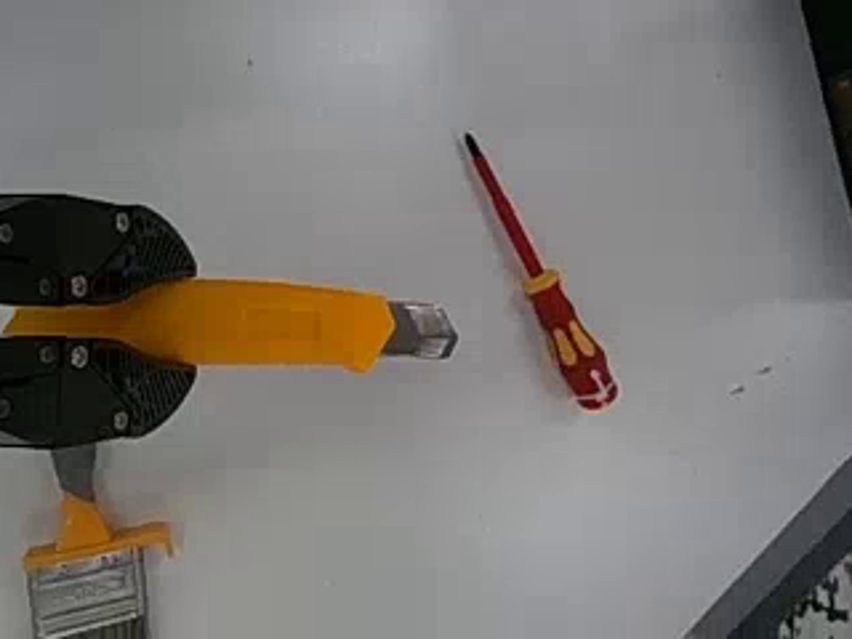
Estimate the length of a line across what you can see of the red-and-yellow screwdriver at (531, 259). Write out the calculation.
Actual size ≈ 19.6 cm
Opposite edges: (468, 133), (604, 405)
Apparent size = √((604 - 468)² + (405 - 133)²) = 304 px
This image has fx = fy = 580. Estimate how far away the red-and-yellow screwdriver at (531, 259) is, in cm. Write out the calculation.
Distance from the camera = focal length · actual size / apparent size = 580 · 19.6 / 304 = 37.4 cm
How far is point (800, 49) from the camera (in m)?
0.507
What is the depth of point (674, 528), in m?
0.452
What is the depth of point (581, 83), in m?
0.408
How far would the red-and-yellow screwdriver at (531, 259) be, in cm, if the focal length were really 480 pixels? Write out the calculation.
Distance from the camera = focal length · actual size / apparent size = 480 · 19.6 / 304 = 30.9 cm
